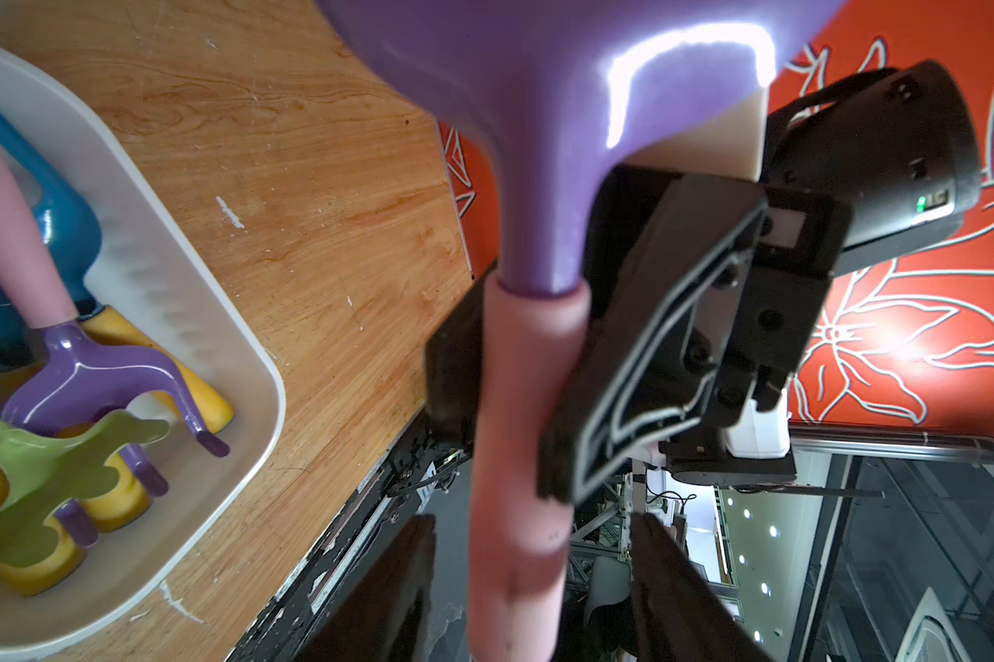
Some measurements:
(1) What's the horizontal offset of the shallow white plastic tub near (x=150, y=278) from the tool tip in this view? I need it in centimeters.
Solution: That's 24 cm to the left.
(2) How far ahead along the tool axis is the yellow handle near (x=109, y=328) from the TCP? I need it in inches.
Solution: Around 5 in forward.
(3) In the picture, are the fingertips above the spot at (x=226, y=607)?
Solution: Yes.
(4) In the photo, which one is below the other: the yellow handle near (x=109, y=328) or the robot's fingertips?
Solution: The robot's fingertips appear below the yellow handle near (x=109, y=328) in the photo.
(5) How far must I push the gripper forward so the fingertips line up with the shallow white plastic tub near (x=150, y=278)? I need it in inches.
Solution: Looks like 6 in.
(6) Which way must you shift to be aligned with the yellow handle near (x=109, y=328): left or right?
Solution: Left, that's it.
